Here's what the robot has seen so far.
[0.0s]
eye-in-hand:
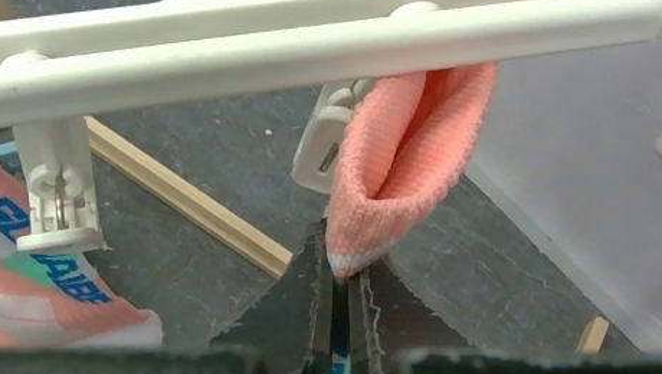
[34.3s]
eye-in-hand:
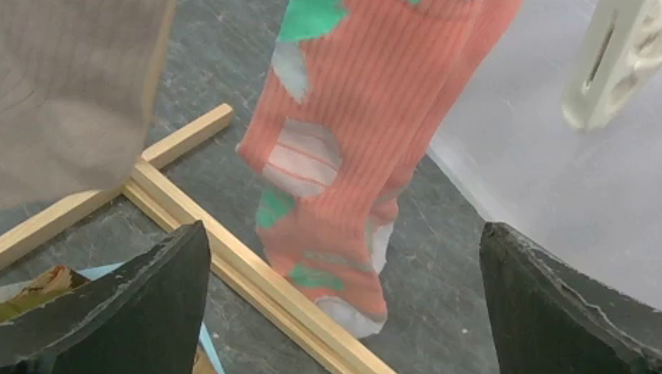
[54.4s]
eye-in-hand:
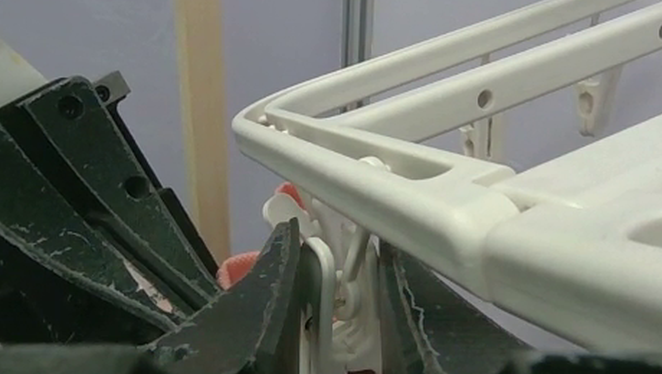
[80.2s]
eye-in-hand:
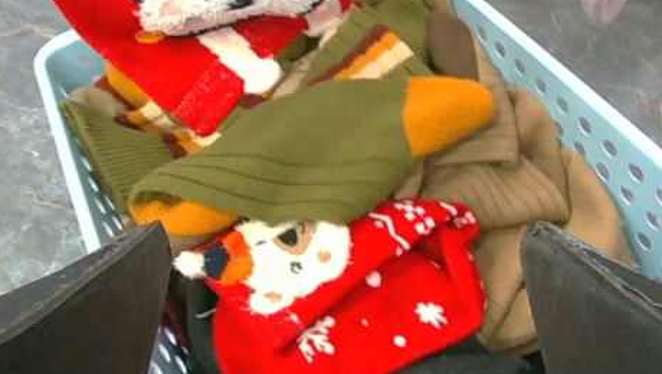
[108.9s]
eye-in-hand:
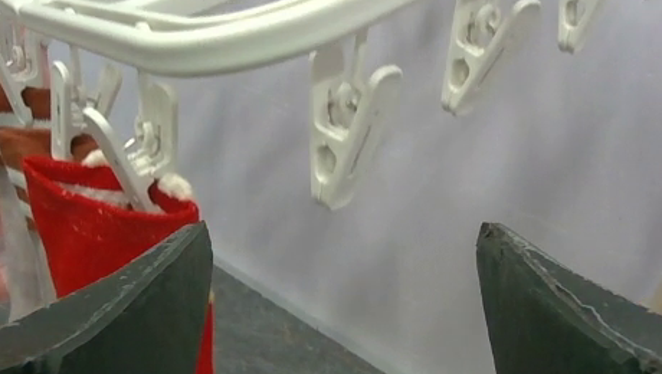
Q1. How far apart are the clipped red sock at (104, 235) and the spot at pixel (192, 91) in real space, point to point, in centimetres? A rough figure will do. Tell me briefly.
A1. Estimated: 60 centimetres.

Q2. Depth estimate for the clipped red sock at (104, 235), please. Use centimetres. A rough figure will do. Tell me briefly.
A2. Looks like 22 centimetres.

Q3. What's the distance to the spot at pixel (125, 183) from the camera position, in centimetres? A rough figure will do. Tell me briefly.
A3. Somewhere near 22 centimetres.

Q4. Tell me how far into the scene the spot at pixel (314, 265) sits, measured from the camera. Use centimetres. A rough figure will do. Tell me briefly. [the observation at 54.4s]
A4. Depth: 13 centimetres.

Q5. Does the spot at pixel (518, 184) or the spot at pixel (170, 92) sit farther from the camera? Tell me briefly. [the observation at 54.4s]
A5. Probably the spot at pixel (170, 92).

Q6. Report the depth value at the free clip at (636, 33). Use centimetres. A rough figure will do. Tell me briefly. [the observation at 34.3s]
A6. Around 16 centimetres.

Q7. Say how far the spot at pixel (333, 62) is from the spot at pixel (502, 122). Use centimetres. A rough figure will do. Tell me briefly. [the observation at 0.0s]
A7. Around 55 centimetres.

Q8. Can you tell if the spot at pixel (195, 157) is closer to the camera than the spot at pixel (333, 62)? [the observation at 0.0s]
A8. No.

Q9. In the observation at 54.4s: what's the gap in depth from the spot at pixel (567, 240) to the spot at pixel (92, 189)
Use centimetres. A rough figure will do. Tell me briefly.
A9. Looks like 12 centimetres.

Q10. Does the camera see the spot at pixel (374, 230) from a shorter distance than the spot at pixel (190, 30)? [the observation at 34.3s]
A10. Yes.

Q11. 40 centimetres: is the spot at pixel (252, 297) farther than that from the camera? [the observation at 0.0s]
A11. Yes.

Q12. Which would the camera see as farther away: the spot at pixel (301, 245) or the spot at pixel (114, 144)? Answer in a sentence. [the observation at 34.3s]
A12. The spot at pixel (301, 245) is further away.

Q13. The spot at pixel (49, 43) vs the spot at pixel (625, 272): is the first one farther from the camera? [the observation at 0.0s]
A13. No.

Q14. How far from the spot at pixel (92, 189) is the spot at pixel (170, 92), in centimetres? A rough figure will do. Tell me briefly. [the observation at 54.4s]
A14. Roughly 58 centimetres.

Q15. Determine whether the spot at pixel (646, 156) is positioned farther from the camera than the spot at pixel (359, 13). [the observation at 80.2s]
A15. No.

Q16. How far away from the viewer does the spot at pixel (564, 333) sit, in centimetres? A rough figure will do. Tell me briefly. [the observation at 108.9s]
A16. Depth: 9 centimetres.

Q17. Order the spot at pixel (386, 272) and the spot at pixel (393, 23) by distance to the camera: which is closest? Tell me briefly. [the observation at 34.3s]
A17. The spot at pixel (393, 23), I think.

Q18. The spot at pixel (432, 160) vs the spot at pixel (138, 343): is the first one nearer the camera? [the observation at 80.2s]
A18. No.

